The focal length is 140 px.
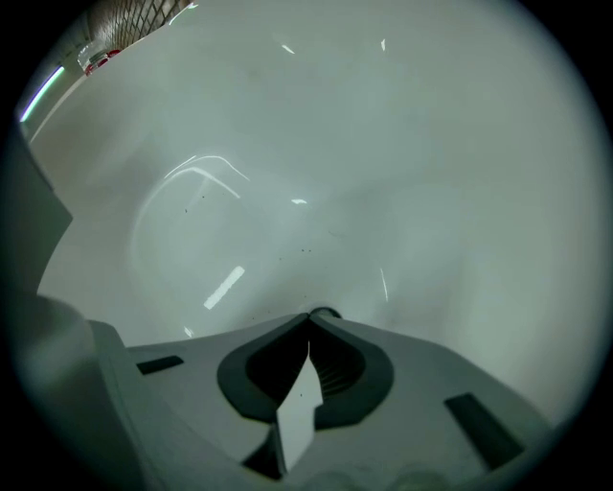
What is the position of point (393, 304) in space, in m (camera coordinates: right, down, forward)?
(0.154, 0.109, 0.223)

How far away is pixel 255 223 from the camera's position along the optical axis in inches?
11.18

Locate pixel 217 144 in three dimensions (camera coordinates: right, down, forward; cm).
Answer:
(-24.0, -26.8, 31.1)

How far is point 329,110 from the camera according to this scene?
0.514ft

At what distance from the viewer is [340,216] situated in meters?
0.26

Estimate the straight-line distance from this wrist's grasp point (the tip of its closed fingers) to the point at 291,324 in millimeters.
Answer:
21

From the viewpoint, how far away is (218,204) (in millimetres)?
308

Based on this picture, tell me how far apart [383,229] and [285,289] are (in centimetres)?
19.4

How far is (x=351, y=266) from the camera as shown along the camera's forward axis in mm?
252

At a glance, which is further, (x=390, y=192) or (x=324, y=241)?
(x=324, y=241)

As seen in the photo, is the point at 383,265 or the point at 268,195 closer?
the point at 383,265

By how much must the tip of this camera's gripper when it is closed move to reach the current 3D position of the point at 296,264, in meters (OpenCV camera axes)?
(-0.011, -0.015, 0.153)

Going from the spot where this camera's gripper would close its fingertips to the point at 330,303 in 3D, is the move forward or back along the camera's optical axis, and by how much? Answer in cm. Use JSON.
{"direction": "forward", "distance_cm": 12.9}

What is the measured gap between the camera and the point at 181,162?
360 millimetres

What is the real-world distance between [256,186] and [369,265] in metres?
0.29

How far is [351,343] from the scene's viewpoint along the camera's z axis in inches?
2.45

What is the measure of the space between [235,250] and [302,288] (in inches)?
5.84

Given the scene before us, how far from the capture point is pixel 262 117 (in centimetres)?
21.9

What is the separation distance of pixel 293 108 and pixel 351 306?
344mm

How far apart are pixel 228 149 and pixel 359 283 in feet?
1.42

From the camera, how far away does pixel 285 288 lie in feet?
0.80

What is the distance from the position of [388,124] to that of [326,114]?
0.290 ft

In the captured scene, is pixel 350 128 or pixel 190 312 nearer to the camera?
pixel 350 128

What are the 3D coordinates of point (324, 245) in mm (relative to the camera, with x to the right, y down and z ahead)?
(33, 3, 266)

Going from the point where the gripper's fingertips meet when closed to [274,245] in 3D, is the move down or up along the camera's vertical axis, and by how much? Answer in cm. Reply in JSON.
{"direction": "up", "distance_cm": 4.8}
